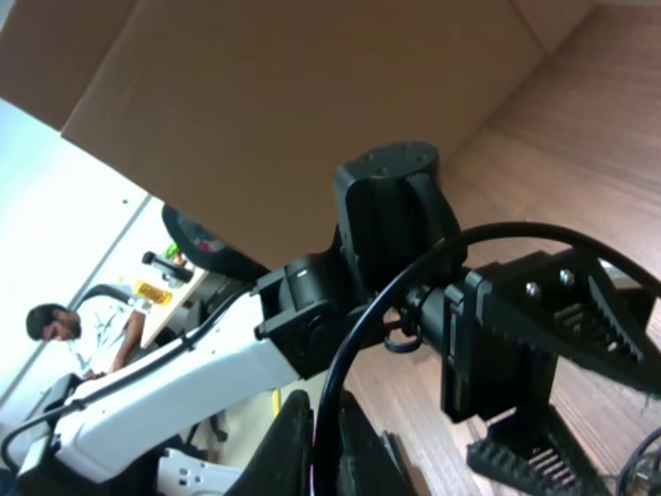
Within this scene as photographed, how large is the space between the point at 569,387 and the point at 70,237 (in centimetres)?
252.8

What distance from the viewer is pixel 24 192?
2224 millimetres

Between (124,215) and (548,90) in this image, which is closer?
(548,90)

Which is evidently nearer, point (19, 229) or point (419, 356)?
point (419, 356)

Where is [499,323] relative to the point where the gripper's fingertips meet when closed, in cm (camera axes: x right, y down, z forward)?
(8.2, 0.1, 11.9)

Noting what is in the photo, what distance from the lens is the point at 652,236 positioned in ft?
1.75

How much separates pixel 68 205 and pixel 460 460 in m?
2.36

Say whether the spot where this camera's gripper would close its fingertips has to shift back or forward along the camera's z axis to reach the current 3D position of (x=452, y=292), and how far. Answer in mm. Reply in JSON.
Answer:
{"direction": "forward", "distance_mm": 149}

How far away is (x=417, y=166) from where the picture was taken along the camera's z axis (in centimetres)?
28.2

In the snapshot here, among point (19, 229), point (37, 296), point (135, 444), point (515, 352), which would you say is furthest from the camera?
point (37, 296)

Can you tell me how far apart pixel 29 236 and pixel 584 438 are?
2.67 meters

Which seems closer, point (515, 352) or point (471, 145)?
point (515, 352)

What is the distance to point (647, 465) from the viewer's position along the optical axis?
430mm

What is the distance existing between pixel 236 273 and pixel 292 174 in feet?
4.20

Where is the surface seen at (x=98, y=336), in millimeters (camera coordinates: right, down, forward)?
(-1380, 529, 2624)

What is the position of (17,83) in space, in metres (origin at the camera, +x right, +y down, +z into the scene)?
(-0.518, -0.272, 0.722)

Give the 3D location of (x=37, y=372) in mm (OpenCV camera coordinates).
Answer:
(-1866, 795, 2796)

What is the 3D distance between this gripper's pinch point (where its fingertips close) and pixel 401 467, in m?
0.61

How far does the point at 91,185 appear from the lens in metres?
2.26

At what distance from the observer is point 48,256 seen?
7.963ft

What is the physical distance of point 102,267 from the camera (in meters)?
2.49

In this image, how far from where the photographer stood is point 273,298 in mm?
332

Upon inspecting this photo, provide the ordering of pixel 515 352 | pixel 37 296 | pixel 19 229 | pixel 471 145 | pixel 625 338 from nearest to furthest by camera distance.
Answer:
pixel 625 338 < pixel 515 352 < pixel 471 145 < pixel 19 229 < pixel 37 296

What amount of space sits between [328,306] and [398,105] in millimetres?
638

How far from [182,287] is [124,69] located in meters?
1.64

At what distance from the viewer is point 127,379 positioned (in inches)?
12.71

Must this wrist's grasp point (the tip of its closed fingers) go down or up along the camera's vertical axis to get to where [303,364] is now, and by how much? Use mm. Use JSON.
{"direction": "down", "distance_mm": 47}
